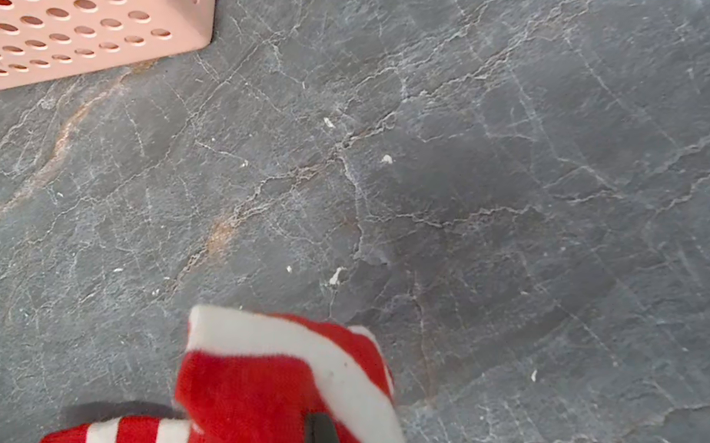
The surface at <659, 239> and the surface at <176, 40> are 20.4cm apart.
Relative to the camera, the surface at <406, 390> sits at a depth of 19.1cm.
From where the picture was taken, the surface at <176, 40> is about 22.9cm away.
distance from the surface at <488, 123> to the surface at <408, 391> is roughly 9.6cm
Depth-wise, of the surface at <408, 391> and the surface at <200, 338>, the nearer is the surface at <200, 338>.
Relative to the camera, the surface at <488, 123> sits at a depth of 20.1cm.
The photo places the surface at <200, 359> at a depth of 9.3cm.
